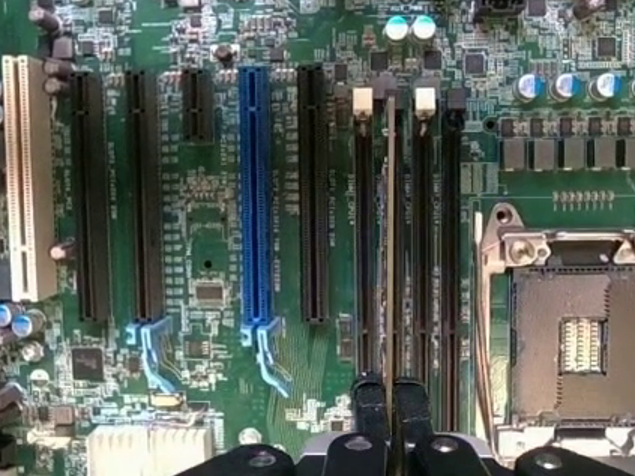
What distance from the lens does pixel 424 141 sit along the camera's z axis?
0.204 metres

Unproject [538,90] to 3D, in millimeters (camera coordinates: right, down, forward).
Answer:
(75, -50, 197)

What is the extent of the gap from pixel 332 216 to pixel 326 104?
40 millimetres

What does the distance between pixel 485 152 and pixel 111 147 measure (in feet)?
0.443

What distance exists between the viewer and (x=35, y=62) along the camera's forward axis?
205mm

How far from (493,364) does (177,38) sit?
164 millimetres

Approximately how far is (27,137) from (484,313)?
171mm

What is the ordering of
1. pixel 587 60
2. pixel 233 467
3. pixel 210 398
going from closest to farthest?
pixel 233 467 < pixel 587 60 < pixel 210 398

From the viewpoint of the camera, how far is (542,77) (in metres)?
0.203

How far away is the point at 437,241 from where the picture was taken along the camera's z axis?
0.686 feet

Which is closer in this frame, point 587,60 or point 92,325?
point 587,60

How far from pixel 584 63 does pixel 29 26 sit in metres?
0.201

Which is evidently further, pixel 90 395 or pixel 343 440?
pixel 90 395

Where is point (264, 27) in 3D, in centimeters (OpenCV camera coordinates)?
(-1.9, -7.5, 21.0)

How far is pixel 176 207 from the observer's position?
218 millimetres

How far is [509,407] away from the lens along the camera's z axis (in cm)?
21.2

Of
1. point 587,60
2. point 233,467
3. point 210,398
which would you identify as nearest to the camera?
point 233,467

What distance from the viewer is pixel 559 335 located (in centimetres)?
20.9

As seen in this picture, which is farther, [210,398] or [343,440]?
[210,398]

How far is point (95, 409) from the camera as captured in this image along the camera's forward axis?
0.228 metres

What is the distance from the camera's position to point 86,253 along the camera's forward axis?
0.705 feet

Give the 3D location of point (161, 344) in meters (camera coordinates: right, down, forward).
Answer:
(-0.058, 0.039, 0.222)

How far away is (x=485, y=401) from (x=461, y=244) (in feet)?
0.187
